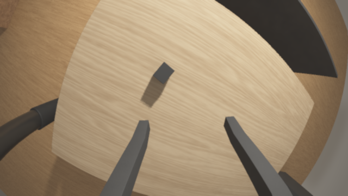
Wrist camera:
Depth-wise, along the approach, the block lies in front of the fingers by 255 millimetres.
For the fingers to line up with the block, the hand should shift 36 millimetres left.
